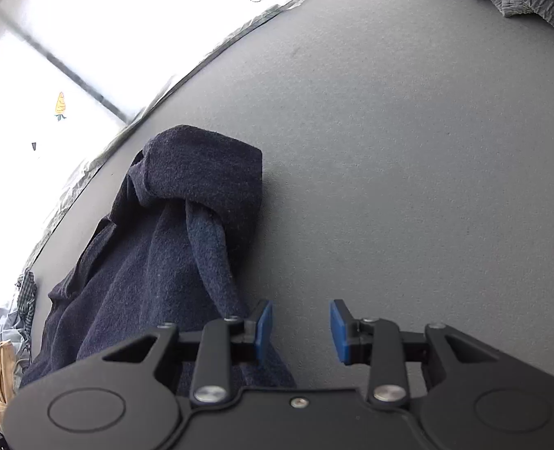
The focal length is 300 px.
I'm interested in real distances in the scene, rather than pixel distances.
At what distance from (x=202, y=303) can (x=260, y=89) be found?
29.2 centimetres

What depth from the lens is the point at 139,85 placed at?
51.6 centimetres

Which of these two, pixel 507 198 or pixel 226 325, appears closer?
pixel 226 325

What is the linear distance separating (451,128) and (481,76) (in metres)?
0.080

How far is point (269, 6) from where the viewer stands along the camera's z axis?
0.483 m

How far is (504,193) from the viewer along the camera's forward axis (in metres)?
0.174

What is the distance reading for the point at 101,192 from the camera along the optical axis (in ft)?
1.750

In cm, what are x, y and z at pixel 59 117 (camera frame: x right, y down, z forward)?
(-46.0, -22.4, 49.2)

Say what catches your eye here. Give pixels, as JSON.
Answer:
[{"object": "sweater", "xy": [148, 282]}]

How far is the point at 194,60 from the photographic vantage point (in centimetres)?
52.1

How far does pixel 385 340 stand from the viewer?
0.258 feet

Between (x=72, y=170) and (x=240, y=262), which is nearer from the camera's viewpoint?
(x=240, y=262)

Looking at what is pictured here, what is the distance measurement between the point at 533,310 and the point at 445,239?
8.1 cm

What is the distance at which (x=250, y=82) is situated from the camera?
405mm

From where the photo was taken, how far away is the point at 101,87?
0.481m

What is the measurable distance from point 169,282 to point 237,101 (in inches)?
10.84

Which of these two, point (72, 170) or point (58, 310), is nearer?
point (58, 310)

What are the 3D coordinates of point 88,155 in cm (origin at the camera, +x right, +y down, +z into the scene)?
(-43.9, -16.1, 59.6)
